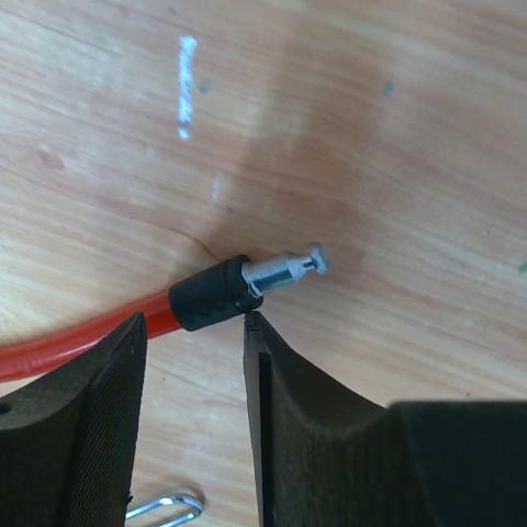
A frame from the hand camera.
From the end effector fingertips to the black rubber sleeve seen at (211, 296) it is 0.01 meters.
